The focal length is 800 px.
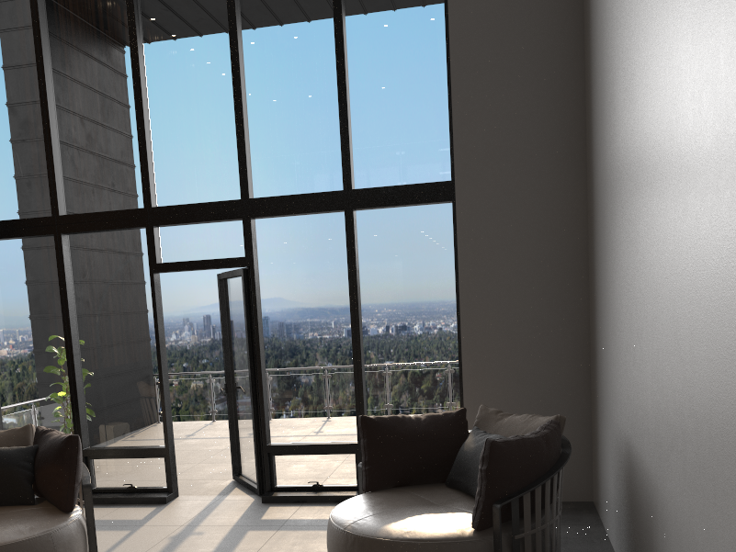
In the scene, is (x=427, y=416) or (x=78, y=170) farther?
(x=78, y=170)

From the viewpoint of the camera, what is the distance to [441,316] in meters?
6.56

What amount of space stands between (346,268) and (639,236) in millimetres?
3195

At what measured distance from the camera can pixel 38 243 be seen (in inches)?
282

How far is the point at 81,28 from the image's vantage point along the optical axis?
7.11 metres

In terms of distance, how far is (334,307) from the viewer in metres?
6.70

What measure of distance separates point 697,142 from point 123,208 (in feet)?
17.5

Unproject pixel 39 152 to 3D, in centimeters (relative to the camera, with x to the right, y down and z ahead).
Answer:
(-285, -107, 716)

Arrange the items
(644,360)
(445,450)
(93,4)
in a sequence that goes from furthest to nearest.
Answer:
(93,4), (445,450), (644,360)

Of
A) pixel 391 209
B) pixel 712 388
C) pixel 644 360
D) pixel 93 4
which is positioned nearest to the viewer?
pixel 712 388

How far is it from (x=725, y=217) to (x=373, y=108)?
179 inches

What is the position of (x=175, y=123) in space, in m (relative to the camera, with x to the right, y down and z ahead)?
(-1.61, -1.26, 6.96)

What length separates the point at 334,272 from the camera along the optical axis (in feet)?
22.0

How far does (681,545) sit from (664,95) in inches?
67.2

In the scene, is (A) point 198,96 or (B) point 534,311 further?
(A) point 198,96

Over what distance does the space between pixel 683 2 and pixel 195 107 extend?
473 cm

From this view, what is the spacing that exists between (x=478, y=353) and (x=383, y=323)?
0.85m

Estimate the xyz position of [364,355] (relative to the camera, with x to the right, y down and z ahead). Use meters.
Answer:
(-0.03, 0.66, 6.65)

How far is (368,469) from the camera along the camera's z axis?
510 cm

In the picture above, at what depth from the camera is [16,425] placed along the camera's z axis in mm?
7168

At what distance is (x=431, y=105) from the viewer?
21.7ft

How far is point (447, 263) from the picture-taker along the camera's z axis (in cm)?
656

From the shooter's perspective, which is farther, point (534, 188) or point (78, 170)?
point (78, 170)
